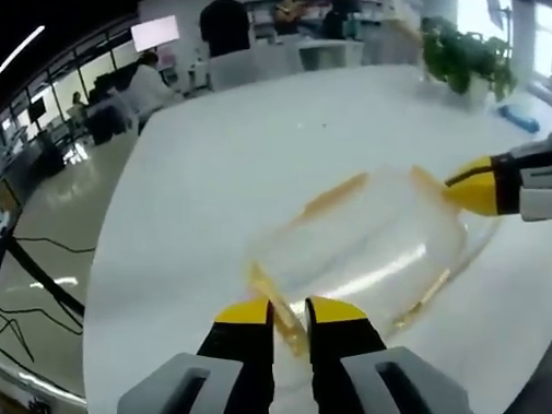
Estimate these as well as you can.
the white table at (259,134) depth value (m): 0.51
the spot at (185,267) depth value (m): 0.28
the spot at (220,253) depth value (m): 0.28
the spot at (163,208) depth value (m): 0.37
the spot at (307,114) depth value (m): 0.56
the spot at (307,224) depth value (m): 0.30
